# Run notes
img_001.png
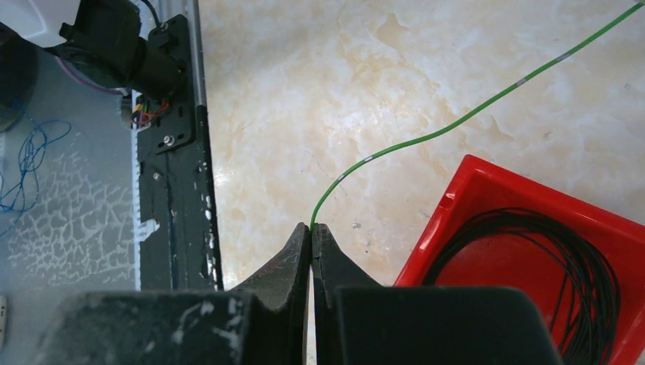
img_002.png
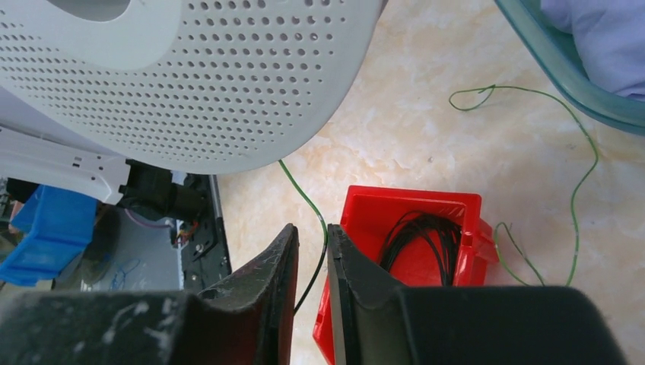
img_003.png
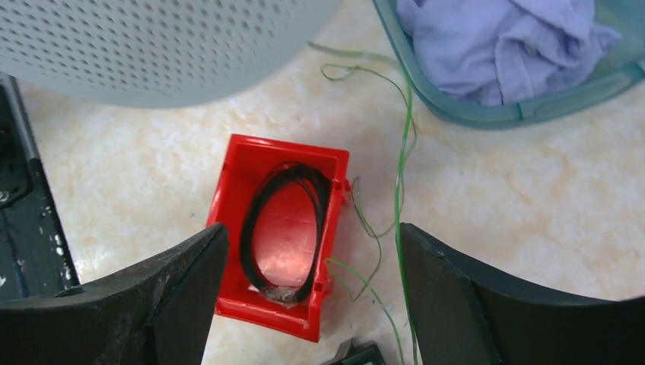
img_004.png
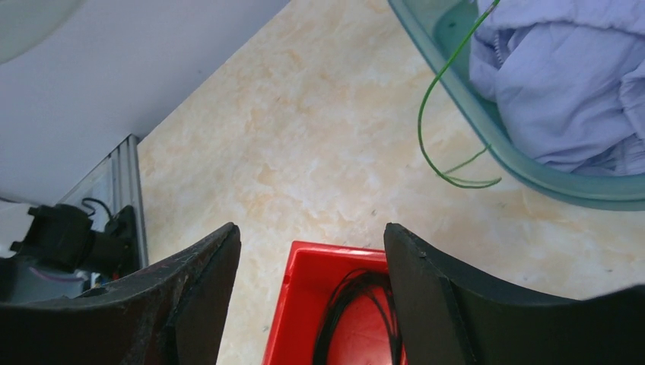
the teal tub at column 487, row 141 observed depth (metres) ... 0.241
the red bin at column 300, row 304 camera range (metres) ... 0.290
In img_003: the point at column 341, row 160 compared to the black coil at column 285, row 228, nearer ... point at column 341, row 160
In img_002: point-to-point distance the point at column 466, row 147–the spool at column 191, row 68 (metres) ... 0.295
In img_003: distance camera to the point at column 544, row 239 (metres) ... 0.328
